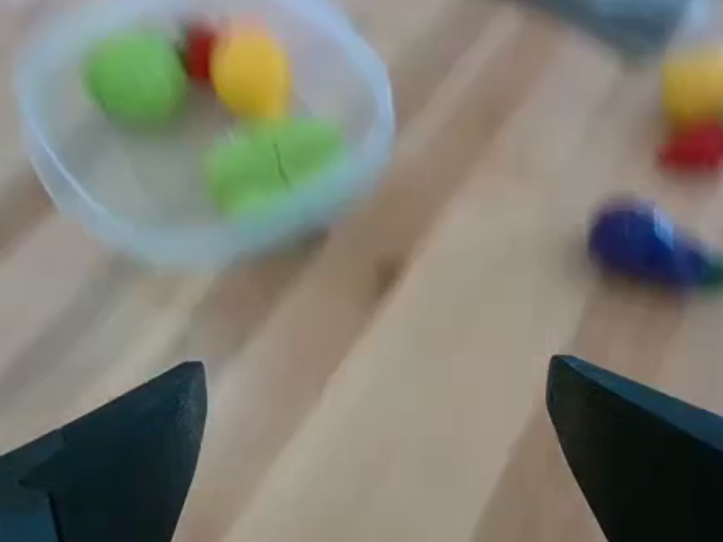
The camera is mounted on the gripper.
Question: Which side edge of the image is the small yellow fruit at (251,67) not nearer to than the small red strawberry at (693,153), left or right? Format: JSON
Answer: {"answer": "right"}

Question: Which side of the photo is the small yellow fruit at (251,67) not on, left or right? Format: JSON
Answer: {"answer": "right"}

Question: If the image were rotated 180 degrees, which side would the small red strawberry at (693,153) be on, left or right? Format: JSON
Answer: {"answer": "left"}

